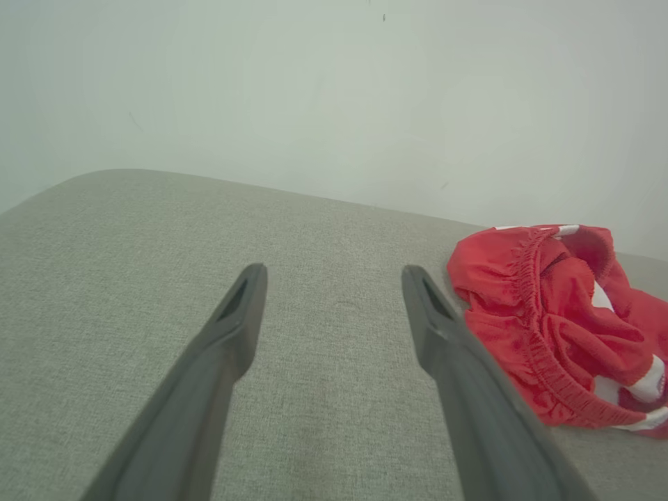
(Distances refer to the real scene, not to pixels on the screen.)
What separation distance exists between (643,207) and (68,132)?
1161 millimetres

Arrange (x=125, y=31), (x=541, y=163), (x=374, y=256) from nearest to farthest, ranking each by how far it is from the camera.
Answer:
(x=374, y=256), (x=125, y=31), (x=541, y=163)

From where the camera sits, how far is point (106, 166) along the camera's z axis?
2.069ft

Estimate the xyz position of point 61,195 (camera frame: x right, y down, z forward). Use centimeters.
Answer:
(-31.9, -6.5, 37.1)

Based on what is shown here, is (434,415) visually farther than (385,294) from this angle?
No

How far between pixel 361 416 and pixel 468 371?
0.152 metres

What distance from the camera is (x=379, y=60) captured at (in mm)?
563

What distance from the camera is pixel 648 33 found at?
547 mm

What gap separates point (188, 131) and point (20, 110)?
0.317m

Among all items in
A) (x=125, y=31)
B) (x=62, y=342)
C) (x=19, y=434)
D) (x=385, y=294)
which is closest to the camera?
(x=19, y=434)

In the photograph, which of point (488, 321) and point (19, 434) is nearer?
point (19, 434)

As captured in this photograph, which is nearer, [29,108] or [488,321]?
[488,321]

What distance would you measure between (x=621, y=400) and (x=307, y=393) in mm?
213

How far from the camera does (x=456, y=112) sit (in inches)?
23.77

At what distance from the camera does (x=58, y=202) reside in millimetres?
354

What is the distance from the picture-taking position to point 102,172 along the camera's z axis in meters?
0.478

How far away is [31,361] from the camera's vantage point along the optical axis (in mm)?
190

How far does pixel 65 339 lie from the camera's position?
20.5 centimetres

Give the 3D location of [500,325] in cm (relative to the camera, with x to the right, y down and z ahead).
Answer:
(12.7, 5.7, 25.4)

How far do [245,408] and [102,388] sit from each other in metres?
0.086

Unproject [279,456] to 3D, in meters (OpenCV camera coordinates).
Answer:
(-0.030, 0.113, 0.175)

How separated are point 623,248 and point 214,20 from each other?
36.81 inches

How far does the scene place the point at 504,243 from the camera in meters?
0.299
